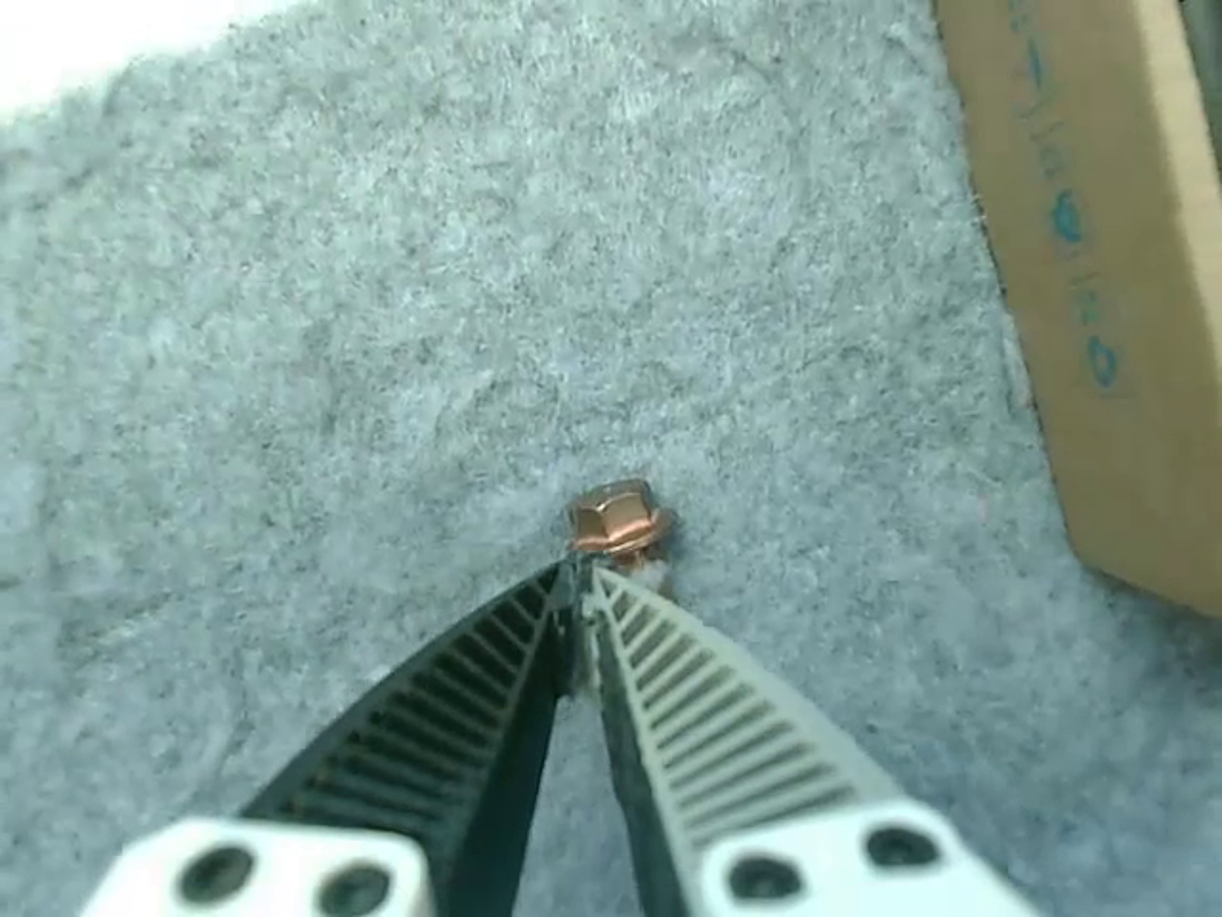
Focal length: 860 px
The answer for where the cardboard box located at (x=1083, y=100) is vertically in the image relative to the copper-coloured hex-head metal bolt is up.
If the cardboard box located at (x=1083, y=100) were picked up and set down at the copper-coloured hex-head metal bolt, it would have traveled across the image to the left.
